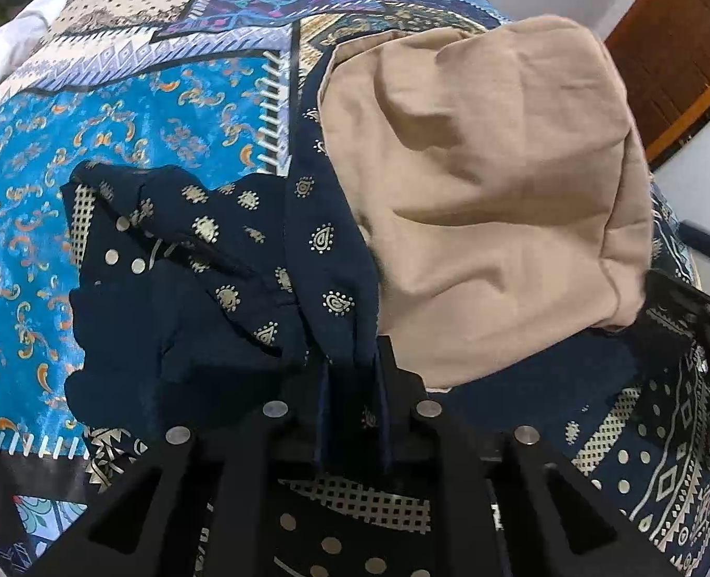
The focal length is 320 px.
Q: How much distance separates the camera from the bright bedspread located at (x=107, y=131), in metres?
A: 0.152 m
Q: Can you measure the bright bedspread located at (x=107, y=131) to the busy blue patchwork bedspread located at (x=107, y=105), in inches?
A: 1.0 in
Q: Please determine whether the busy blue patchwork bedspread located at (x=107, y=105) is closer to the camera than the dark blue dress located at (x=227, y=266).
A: no
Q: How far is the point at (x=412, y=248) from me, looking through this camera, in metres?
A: 0.122 m
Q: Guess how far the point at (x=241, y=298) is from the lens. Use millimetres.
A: 123 mm
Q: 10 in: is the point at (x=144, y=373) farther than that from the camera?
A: no
